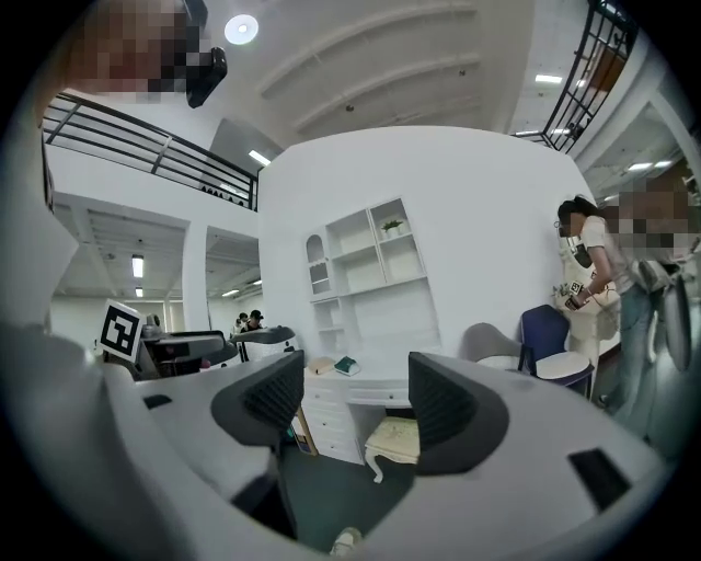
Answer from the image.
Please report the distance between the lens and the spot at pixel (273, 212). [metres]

Somewhere near 2.192 metres.

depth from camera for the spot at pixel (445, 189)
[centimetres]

Its depth is about 122.1 centimetres.

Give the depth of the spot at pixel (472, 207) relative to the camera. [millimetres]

Its depth is about 1122 millimetres.

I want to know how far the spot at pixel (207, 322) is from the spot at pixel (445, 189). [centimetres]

Looks like 269.1 centimetres.

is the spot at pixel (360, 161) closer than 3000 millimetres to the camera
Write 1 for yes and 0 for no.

1

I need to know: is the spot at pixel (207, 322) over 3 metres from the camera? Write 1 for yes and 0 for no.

0

